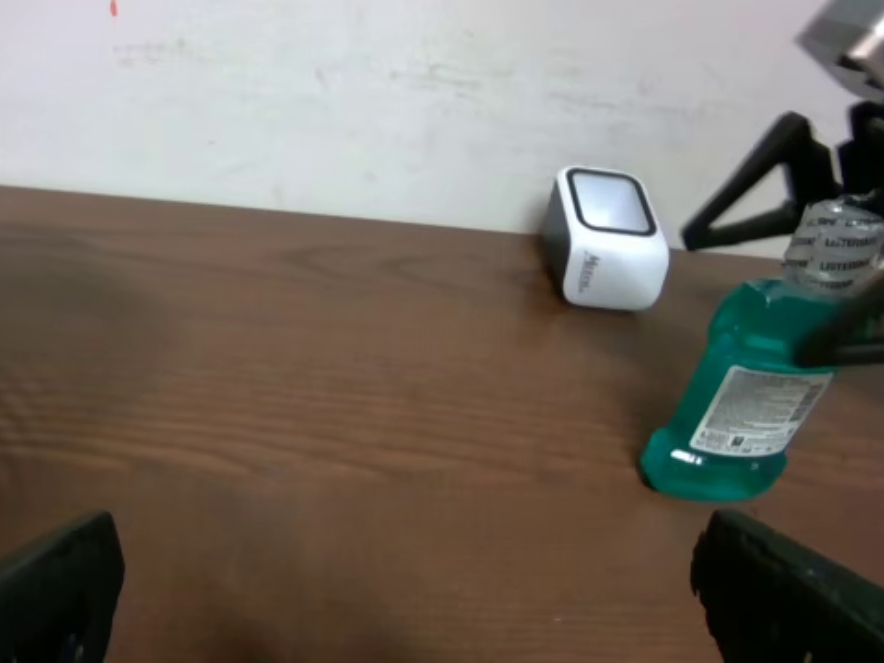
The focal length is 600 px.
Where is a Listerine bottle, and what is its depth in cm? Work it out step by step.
Position in the image: (713, 459)
Endpoints: (694, 499), (848, 199)
Apparent size = √((848 − 694)² + (499 − 199)²) = 337 px
Physical size ≈ 17.3 cm
Distance from the camera = focal length × physical size / apparent size = 600 × 17.3 / 337 = 30.8 cm
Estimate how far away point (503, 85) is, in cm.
55.1
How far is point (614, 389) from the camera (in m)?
0.427
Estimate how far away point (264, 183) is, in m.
0.583
